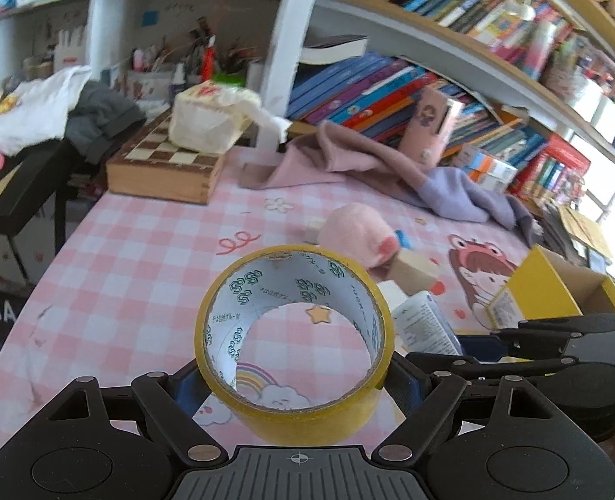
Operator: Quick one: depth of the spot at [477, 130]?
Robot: 0.639 m.
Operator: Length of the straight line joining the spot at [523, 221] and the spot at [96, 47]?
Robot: 1.014 m.
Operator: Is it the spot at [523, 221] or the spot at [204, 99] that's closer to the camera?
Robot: The spot at [204, 99].
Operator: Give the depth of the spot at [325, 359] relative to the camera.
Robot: 0.283 m.
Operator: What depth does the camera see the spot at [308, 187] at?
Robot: 0.516 m.
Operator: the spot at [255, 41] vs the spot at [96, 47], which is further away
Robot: The spot at [255, 41].
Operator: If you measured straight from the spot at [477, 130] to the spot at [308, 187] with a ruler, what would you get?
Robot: 0.442 m.
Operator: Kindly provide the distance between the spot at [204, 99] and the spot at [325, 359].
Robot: 0.340 m.
